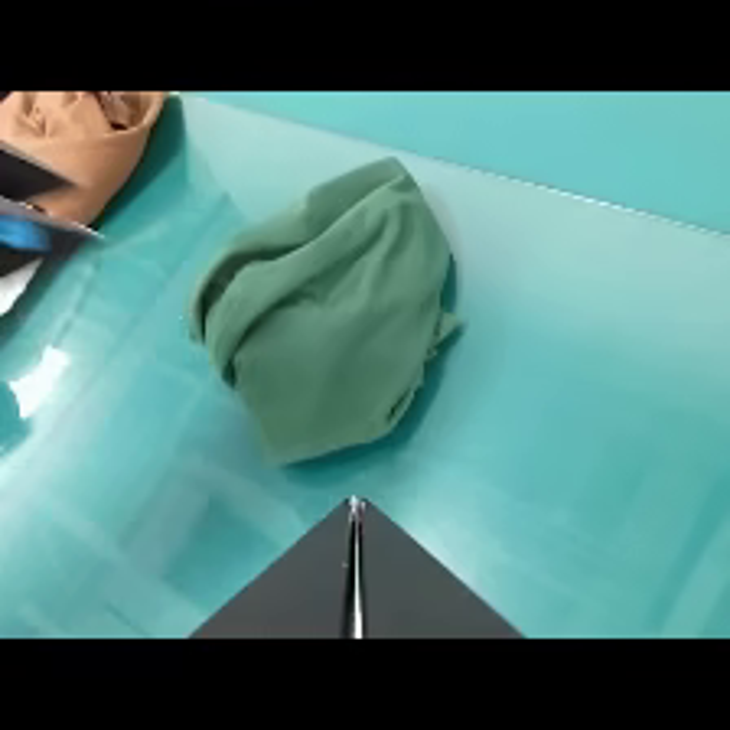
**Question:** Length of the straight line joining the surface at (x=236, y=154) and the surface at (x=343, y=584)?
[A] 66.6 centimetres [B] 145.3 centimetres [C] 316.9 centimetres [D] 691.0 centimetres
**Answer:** [A]

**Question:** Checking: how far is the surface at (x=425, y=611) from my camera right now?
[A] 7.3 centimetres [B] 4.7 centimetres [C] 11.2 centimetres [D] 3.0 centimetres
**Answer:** [C]

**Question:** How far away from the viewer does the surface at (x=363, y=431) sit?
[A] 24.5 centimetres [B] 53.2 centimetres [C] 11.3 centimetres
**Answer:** [B]

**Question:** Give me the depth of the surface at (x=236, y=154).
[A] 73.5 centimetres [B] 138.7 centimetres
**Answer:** [A]

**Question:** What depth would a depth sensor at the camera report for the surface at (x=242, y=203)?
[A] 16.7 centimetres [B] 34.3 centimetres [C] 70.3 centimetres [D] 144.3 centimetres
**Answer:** [C]

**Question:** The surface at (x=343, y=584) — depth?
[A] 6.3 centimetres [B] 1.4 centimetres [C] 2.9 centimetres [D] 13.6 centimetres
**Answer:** [D]

